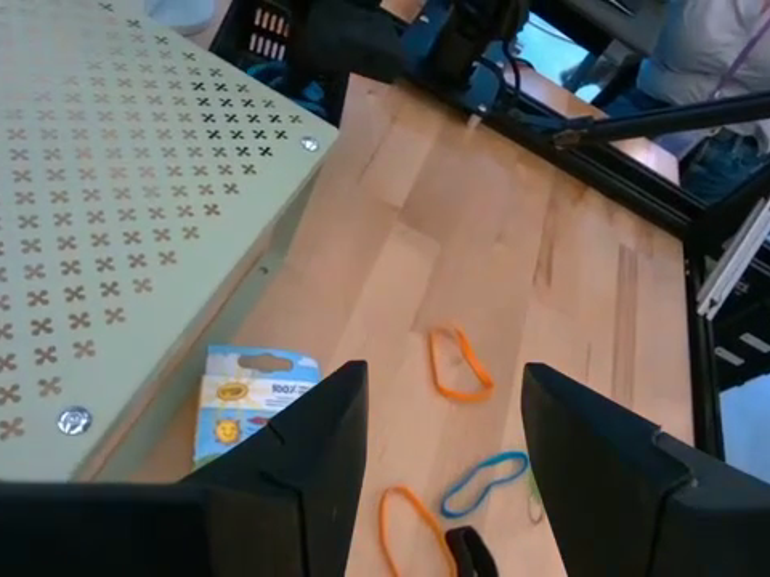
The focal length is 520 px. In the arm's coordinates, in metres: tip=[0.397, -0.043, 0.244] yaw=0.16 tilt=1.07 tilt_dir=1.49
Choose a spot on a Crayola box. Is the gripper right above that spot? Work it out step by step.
Crayola box: at (257, 379)
Going straight down, the gripper lands at: (309, 510)
Offset right in the picture ≈ -0.014 m
Offset up in the picture ≈ 0.100 m
Picture right, in the arm's axes = (cos(yaw), sin(yaw)) = (cos(0.16), sin(0.16)) = (0.987, 0.159)
Picture up, in the arm's axes = (-sin(yaw), cos(yaw)) = (-0.159, 0.987)
Move = offset right × picture right + offset up × picture up = -0.014 × (0.987, 0.159) + 0.100 × (-0.159, 0.987) = (-0.030, 0.096) m
Goal = tip + move = (0.397, -0.043) + (-0.030, 0.096) = (0.367, 0.053) m
Length of the move = √((-0.030)² + 0.096²) = 0.101 m
Lined up (within 0.02 m)? 0.101 ≥ 0.02, so no
